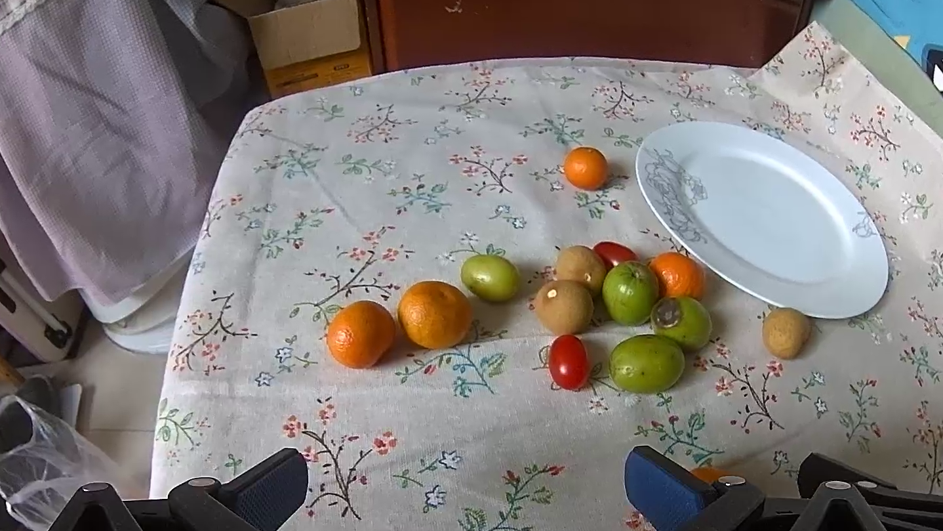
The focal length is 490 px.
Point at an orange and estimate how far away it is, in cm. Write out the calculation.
Pixel: (435, 314)
Opposite edges: (397, 315), (471, 315)
Apparent span = 471 − 397 = 74 px
Physical span ≈ 3.4 cm
Depth = focal length × physical span / apparent span = 490 × 3.4 / 74 = 22.5 cm
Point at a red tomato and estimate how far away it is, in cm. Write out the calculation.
Pixel: (566, 361)
Opposite edges: (569, 335), (569, 389)
Apparent span = 389 − 335 = 54 px
Physical span ≈ 2.5 cm
Depth = focal length × physical span / apparent span = 490 × 2.5 / 54 = 22.7 cm
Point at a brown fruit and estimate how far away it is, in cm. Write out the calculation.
Pixel: (562, 302)
Opposite edges: (535, 307), (593, 307)
Apparent span = 593 − 535 = 58 px
Physical span ≈ 2.8 cm
Depth = focal length × physical span / apparent span = 490 × 2.8 / 58 = 23.7 cm
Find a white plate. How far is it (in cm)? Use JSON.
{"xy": [752, 207], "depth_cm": 29.8}
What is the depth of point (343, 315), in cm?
21.7
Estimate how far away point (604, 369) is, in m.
0.23
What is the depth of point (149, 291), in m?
0.54
